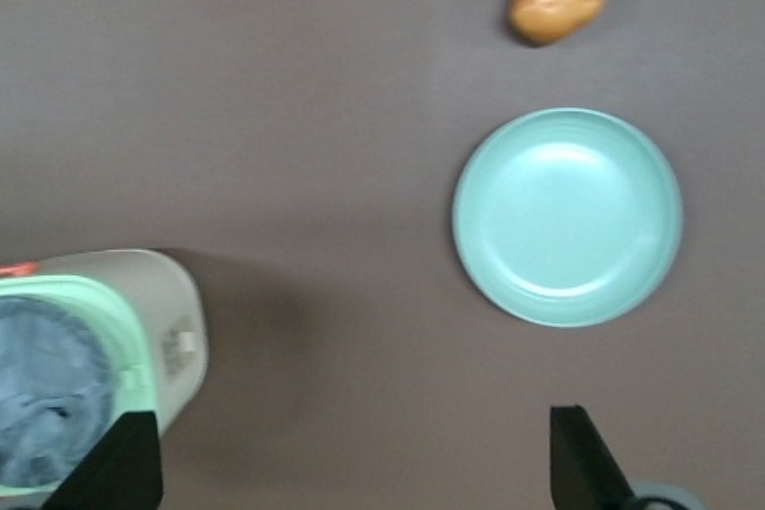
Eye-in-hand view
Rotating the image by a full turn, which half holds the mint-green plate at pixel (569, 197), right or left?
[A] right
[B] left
A
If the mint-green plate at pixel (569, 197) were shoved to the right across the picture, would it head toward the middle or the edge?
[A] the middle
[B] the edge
B
